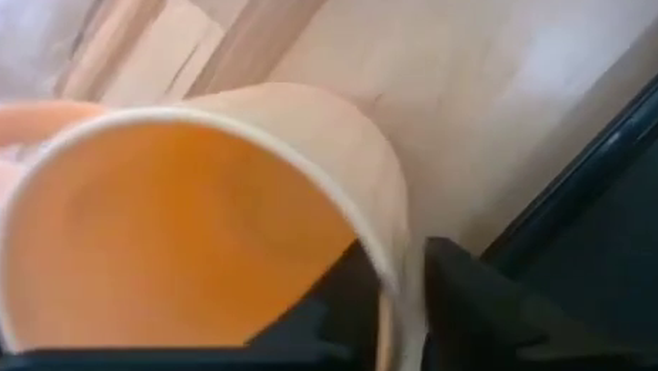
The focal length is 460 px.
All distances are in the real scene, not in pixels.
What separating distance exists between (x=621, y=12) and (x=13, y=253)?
0.587ft

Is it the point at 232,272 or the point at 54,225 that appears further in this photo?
the point at 232,272

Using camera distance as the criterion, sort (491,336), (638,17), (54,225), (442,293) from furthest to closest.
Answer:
1. (638,17)
2. (54,225)
3. (442,293)
4. (491,336)

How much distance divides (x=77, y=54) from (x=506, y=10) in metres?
0.157

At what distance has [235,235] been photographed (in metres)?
0.169

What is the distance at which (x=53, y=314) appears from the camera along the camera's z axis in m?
0.112

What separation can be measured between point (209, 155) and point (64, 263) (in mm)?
54

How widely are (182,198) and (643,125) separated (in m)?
0.147

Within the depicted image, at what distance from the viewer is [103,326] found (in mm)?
122

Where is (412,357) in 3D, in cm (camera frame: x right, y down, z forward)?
(3.3, 6.8, 18.2)

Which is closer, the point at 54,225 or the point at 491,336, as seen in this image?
the point at 491,336

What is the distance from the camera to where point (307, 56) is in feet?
0.533

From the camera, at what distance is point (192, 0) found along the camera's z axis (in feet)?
0.541

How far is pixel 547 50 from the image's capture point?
0.479 ft

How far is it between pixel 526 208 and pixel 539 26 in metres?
0.060

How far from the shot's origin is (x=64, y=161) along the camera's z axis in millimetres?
101

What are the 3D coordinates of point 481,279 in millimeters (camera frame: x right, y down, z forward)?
(26, 16, 78)

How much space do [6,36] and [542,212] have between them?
0.207 metres

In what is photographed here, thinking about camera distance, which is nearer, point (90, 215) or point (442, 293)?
point (442, 293)

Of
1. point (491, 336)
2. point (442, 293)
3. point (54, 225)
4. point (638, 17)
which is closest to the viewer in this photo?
point (491, 336)

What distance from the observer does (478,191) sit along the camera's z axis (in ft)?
0.534

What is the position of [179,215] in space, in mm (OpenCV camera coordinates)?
(-48, 10, 152)

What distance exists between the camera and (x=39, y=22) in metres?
0.179
